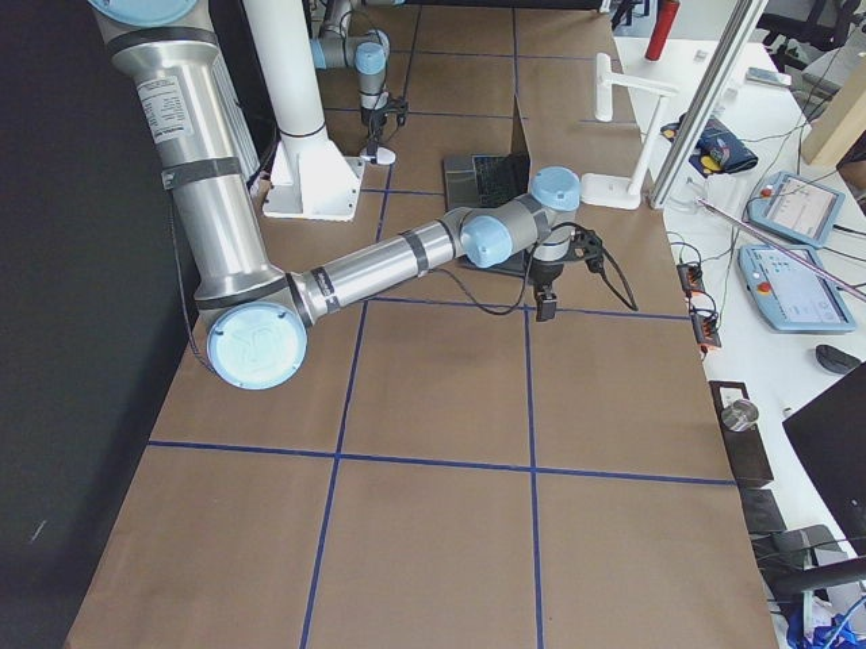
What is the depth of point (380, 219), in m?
1.41
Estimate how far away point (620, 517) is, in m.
0.96
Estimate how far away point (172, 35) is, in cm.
52.6
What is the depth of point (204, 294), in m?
0.61
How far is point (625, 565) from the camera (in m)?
0.91
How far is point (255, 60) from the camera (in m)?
1.15
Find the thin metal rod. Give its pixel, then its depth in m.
(755, 230), 1.515 m
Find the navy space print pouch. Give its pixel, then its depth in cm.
(715, 152), 172.8 cm
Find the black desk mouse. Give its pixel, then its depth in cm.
(830, 357), 124.8 cm
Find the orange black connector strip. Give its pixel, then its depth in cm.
(707, 326), 128.4 cm
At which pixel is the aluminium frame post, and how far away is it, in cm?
(734, 46), 105.4 cm
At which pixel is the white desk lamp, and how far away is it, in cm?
(598, 191), 145.0 cm
